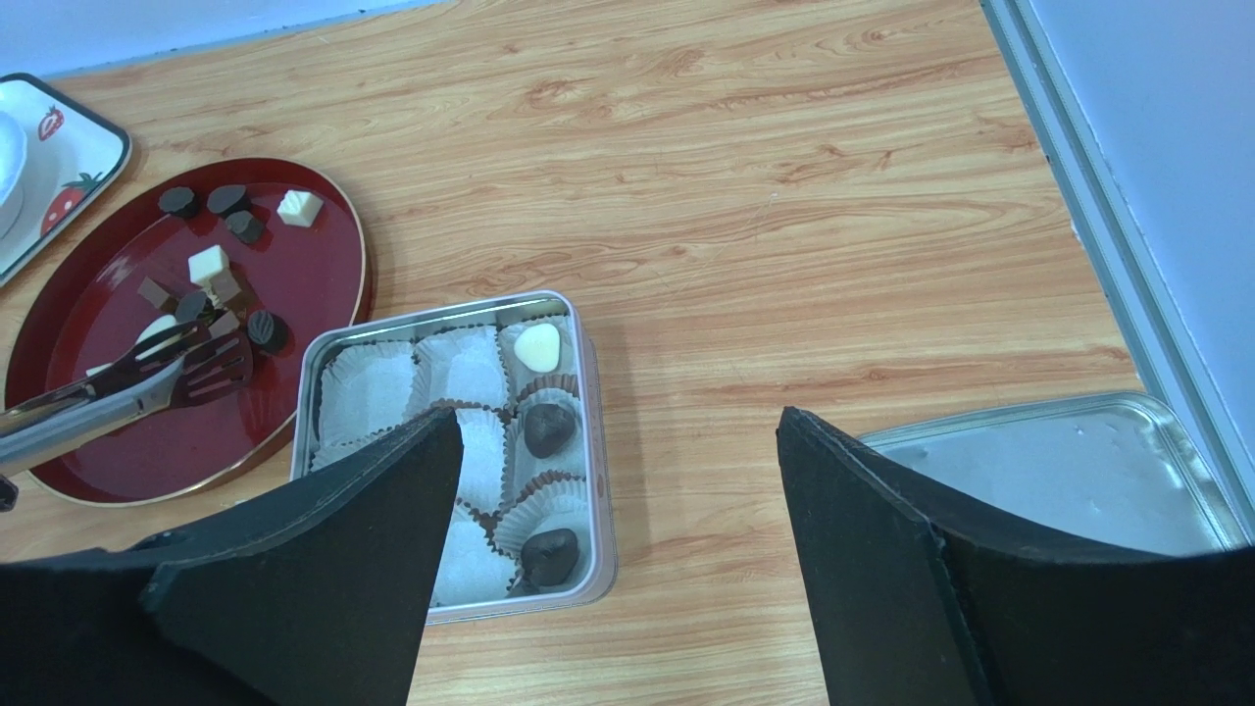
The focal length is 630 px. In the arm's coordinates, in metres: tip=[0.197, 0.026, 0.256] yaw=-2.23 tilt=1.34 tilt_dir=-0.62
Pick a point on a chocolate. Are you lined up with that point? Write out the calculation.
Chocolate: at (546, 420)
Where the gripper would land, going straight down: (690, 565)
Offset right in the picture: about -0.083 m
Offset up in the picture: about 0.085 m
Picture right, in the arm's axes = (cos(yaw), sin(yaw)) = (cos(-2.23), sin(-2.23)) = (-0.612, -0.790)
Picture up, in the arm's axes = (-sin(yaw), cos(yaw)) = (0.790, -0.612)
Move = offset right * picture right + offset up * picture up = -0.083 * (-0.612, -0.790) + 0.085 * (0.790, -0.612) = (0.118, 0.014) m
Goal = tip + move = (0.197, 0.026) + (0.118, 0.014) = (0.315, 0.040) m
Distance to move = sqrt(0.118^2 + 0.014^2) = 0.119 m
Lined up (within 0.02 m)? 0.119 >= 0.02, so no
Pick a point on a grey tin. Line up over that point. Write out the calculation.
Grey tin: at (507, 310)
Where the gripper would land, going straight down: (690, 565)
Offset right in the picture: about -0.110 m
Offset up in the picture: about 0.158 m
Picture right, in the arm's axes = (cos(yaw), sin(yaw)) = (cos(-2.23), sin(-2.23)) = (-0.612, -0.790)
Picture up, in the arm's axes = (-sin(yaw), cos(yaw)) = (0.790, -0.612)
Move = offset right * picture right + offset up * picture up = -0.110 * (-0.612, -0.790) + 0.158 * (0.790, -0.612) = (0.192, -0.010) m
Goal = tip + move = (0.197, 0.026) + (0.192, -0.010) = (0.389, 0.016) m
Distance to move = sqrt(0.192^2 + (-0.010)^2) = 0.192 m
Lined up to begin with (within 0.02 m)? 0.192 >= 0.02, so no
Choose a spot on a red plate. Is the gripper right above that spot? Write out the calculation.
Red plate: at (193, 444)
Where the gripper would land, going straight down: (690, 565)
Offset right in the picture: about -0.358 m
Offset up in the picture: about 0.091 m
Picture right, in the arm's axes = (cos(yaw), sin(yaw)) = (cos(-2.23), sin(-2.23)) = (-0.612, -0.790)
Picture up, in the arm's axes = (-sin(yaw), cos(yaw)) = (0.790, -0.612)
Move = offset right * picture right + offset up * picture up = -0.358 * (-0.612, -0.790) + 0.091 * (0.790, -0.612) = (0.291, 0.227) m
Goal = tip + move = (0.197, 0.026) + (0.291, 0.227) = (0.488, 0.253) m
Distance to move = sqrt(0.291^2 + 0.227^2) = 0.369 m
Lined up (within 0.02 m)? 0.369 >= 0.02, so no
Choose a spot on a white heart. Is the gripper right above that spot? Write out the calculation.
White heart: at (537, 346)
Where the gripper would land, going straight down: (690, 565)
Offset right in the picture: about -0.092 m
Offset up in the picture: about 0.136 m
Picture right, in the arm's axes = (cos(yaw), sin(yaw)) = (cos(-2.23), sin(-2.23)) = (-0.612, -0.790)
Picture up, in the arm's axes = (-sin(yaw), cos(yaw)) = (0.790, -0.612)
Move = offset right * picture right + offset up * picture up = -0.092 * (-0.612, -0.790) + 0.136 * (0.790, -0.612) = (0.164, -0.011) m
Goal = tip + move = (0.197, 0.026) + (0.164, -0.011) = (0.361, 0.015) m
Distance to move = sqrt(0.164^2 + (-0.011)^2) = 0.164 m
Lined up (within 0.02 m)? 0.164 >= 0.02, so no
